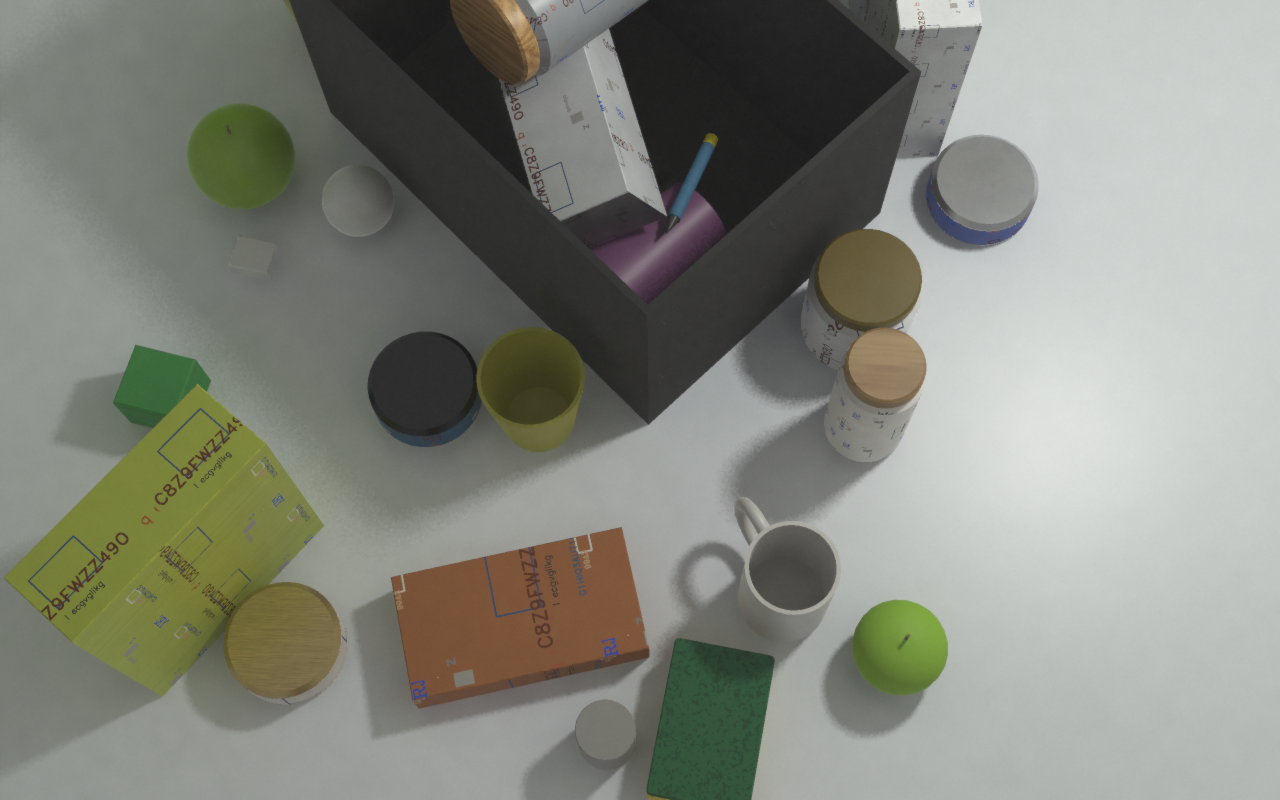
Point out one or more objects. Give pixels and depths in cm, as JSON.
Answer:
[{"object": "can", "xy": [285, 643], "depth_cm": 119.4}, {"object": "jar", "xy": [875, 394], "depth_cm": 114.7}]

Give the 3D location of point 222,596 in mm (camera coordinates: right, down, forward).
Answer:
(-297, 140, 1183)

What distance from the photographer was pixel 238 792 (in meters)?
1.194

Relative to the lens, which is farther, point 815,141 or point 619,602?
point 815,141

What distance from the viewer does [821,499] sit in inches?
49.75

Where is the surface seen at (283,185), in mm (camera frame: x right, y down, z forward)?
(-283, -170, 1317)

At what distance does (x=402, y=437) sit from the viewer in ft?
4.144

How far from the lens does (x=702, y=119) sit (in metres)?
1.370

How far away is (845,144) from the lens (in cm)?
112.8

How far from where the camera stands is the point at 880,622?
1173mm

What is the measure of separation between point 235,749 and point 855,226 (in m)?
0.616

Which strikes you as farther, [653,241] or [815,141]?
[815,141]

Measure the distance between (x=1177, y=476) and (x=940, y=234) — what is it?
264 millimetres

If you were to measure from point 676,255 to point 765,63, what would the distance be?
17.6cm

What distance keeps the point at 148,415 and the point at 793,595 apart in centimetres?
50.2

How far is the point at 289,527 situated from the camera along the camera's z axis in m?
1.202

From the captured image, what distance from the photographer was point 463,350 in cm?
127.0

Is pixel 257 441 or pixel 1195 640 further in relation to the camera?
pixel 1195 640
